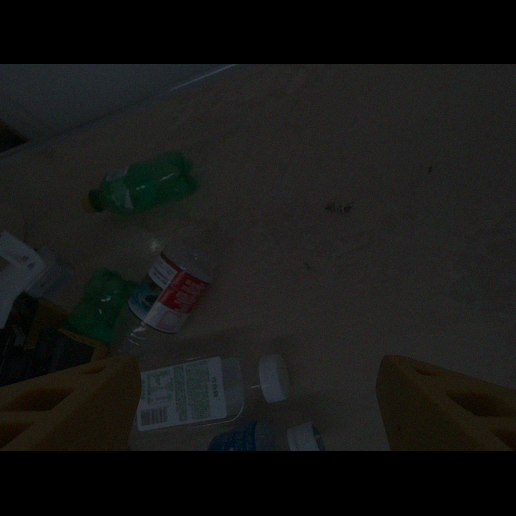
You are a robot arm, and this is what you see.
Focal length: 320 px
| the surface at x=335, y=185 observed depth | 361 mm |
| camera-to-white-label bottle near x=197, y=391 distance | 291 mm |
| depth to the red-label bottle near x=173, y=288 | 313 mm |
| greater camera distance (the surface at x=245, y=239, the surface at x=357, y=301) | the surface at x=245, y=239 |
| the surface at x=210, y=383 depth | 288 mm |
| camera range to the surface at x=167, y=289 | 312 mm |
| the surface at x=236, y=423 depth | 278 mm |
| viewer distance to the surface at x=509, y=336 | 262 mm |
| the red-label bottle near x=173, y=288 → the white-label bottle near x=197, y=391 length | 99 mm |
